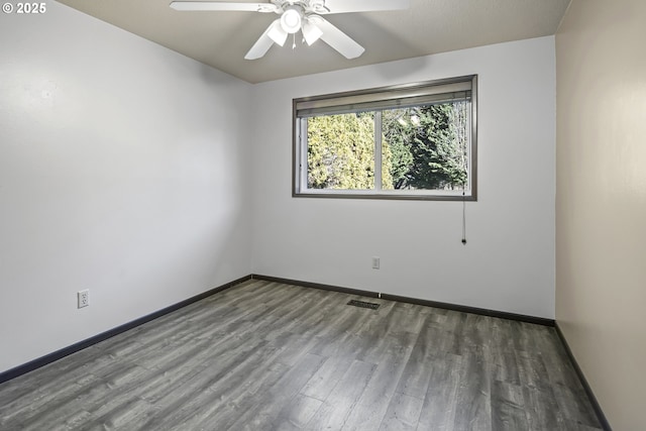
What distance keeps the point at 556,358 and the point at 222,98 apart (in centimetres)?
378

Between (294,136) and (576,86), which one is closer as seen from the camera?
(576,86)

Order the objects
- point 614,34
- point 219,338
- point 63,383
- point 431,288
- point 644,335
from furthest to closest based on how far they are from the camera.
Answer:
point 431,288 → point 219,338 → point 63,383 → point 614,34 → point 644,335

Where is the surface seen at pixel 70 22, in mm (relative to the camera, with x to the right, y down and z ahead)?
(-1740, -1327, 2213)

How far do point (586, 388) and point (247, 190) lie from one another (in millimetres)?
3514

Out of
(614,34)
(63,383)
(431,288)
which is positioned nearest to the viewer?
(614,34)

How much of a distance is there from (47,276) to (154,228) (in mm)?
843

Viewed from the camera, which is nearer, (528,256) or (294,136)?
(528,256)

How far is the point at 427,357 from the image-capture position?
7.26 feet

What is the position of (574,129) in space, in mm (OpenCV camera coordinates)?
(1631, -556, 2082)

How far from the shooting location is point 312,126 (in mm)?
3852

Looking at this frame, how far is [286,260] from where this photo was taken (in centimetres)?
392

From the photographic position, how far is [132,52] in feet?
8.61

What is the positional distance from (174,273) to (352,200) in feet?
6.34

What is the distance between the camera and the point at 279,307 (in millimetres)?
3168

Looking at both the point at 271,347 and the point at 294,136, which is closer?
the point at 271,347

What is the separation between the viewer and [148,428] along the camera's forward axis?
155 centimetres

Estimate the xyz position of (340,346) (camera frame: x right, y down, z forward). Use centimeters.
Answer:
(13, 97, 238)

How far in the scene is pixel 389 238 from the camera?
332cm

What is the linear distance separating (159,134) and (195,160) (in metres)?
0.45

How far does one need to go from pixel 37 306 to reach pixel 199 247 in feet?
4.58

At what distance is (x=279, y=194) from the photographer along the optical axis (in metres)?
3.93

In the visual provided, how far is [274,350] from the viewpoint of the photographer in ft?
7.60
